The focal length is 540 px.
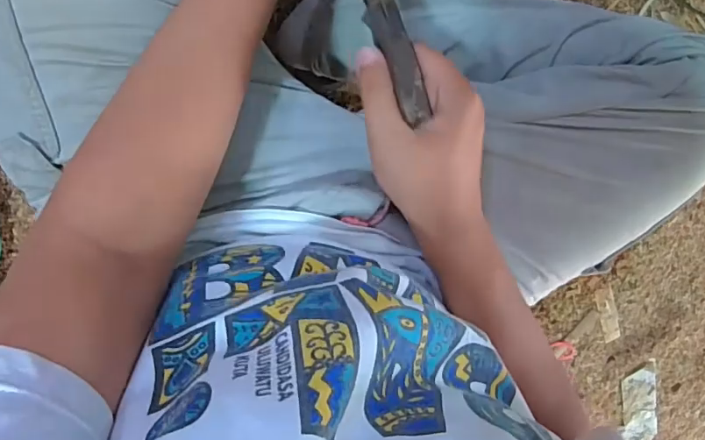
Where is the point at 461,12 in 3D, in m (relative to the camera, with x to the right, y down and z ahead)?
(0.113, -0.209, 0.511)

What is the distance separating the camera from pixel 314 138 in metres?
0.395

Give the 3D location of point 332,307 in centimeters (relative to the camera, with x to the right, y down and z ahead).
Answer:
(-0.8, 3.9, 23.8)

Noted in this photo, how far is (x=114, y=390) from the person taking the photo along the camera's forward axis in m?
0.205

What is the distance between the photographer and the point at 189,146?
0.289m

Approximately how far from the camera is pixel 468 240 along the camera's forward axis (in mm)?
347

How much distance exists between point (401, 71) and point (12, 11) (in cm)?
25.2

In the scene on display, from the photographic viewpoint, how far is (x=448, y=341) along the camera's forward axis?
28.5cm

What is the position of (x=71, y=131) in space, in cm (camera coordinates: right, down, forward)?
(-18.7, -6.0, 32.2)

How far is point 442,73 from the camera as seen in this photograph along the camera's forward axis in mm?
328

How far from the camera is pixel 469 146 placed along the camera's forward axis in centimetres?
33.6

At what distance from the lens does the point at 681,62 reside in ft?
1.338

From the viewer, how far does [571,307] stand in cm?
91.3
